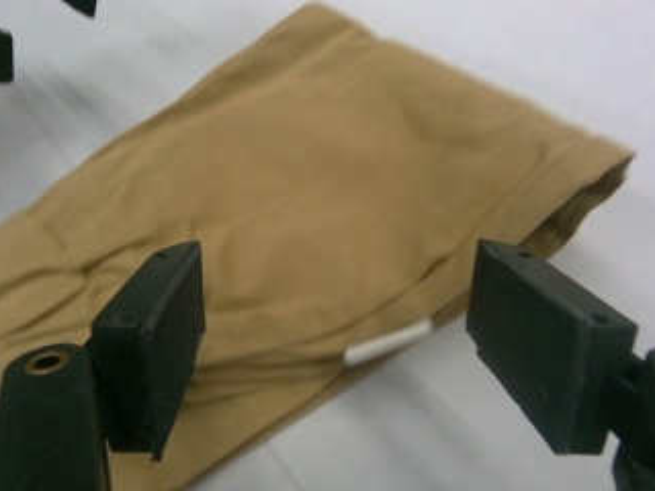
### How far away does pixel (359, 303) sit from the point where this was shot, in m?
0.165

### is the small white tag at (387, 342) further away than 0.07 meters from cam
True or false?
True

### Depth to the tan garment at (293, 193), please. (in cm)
19.3

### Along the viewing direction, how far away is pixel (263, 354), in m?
0.157

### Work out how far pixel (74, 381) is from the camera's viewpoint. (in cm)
5.7

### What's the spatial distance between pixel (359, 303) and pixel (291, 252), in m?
0.034

